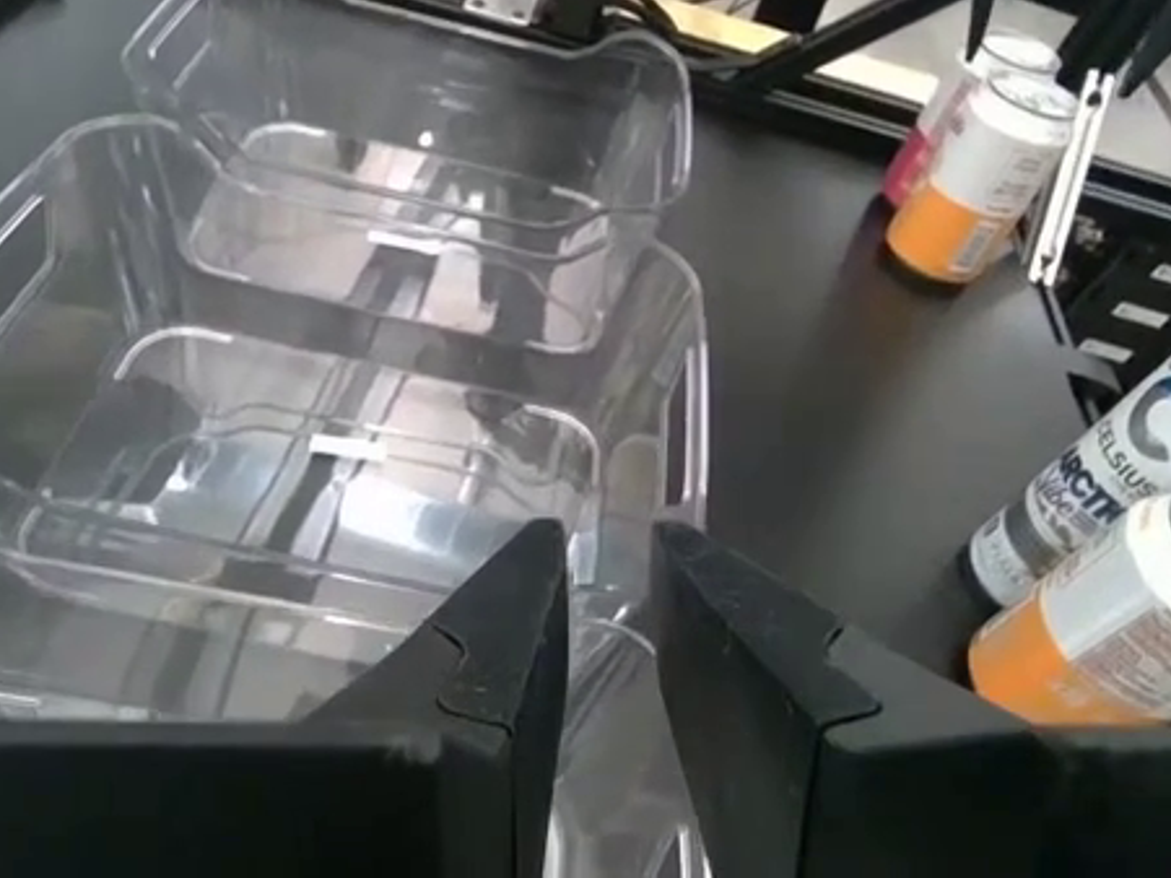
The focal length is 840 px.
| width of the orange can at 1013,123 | 6cm |
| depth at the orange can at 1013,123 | 48cm |
